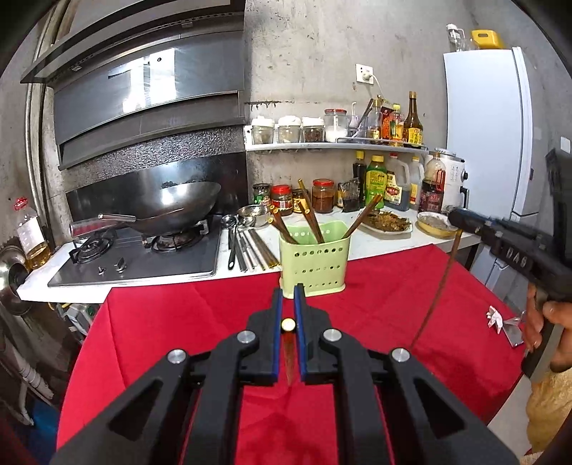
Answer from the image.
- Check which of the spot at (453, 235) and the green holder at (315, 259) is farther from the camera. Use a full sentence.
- Of the spot at (453, 235) and the green holder at (315, 259), the one farther from the camera is the spot at (453, 235).
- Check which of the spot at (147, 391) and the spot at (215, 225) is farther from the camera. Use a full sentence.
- Of the spot at (147, 391) and the spot at (215, 225), the one farther from the camera is the spot at (215, 225).
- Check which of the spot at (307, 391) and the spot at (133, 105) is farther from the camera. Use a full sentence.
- Of the spot at (307, 391) and the spot at (133, 105), the one farther from the camera is the spot at (133, 105).
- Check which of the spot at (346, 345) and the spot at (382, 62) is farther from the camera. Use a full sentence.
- Of the spot at (346, 345) and the spot at (382, 62), the one farther from the camera is the spot at (382, 62).
